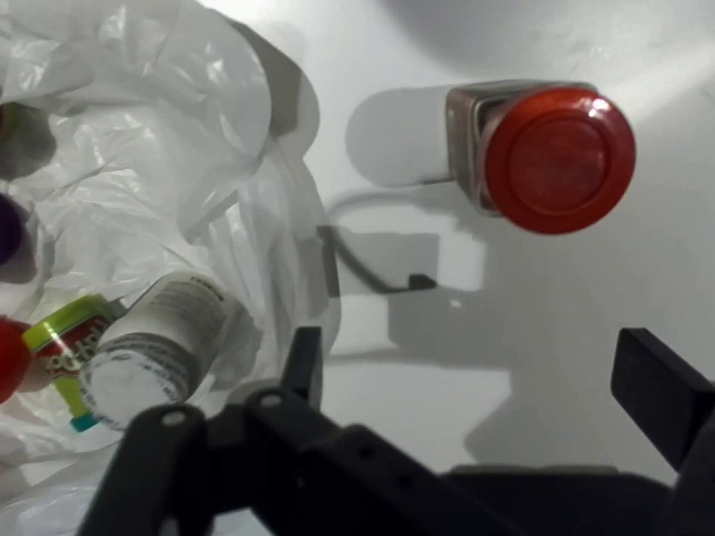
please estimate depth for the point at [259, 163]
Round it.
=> 23 centimeters
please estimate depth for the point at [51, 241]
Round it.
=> 28 centimeters
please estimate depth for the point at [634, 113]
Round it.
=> 25 centimeters
